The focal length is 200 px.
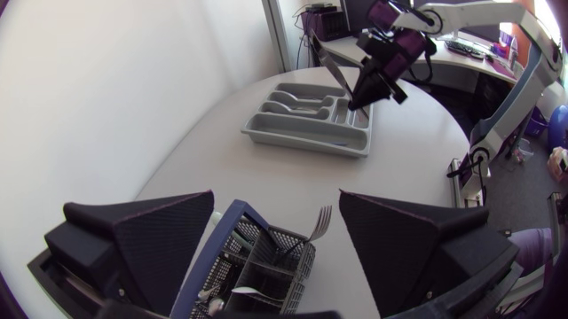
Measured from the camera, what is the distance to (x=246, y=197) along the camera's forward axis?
476 mm

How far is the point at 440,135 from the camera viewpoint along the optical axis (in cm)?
45.7

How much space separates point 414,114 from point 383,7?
436 millimetres

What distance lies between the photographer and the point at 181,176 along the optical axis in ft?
1.891

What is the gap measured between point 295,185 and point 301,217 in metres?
0.086

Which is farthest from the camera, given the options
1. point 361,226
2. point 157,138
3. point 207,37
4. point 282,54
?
point 282,54

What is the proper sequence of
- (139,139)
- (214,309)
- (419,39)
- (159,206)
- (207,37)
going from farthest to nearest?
(207,37)
(139,139)
(419,39)
(214,309)
(159,206)

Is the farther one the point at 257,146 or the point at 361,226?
the point at 257,146

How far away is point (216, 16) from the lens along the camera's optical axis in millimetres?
763

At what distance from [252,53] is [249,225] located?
1.002m

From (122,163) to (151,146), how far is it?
0.127m

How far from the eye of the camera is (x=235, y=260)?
28.2cm

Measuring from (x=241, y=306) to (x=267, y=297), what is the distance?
4.7 cm

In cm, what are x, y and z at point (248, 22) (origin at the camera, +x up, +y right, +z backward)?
(68.3, -15.5, -97.2)

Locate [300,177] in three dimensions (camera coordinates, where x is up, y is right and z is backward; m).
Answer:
(-0.081, 0.060, -0.483)

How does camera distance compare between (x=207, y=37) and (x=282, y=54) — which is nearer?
(x=207, y=37)

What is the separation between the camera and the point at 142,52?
20.13 inches

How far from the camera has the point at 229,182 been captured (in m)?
0.520

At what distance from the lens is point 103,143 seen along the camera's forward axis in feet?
1.454

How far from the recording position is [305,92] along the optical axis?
27.97 inches

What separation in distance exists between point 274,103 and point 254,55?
1.942 feet

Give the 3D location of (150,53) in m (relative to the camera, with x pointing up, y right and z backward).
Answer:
(0.311, -0.427, -0.539)

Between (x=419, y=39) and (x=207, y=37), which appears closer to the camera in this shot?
(x=419, y=39)
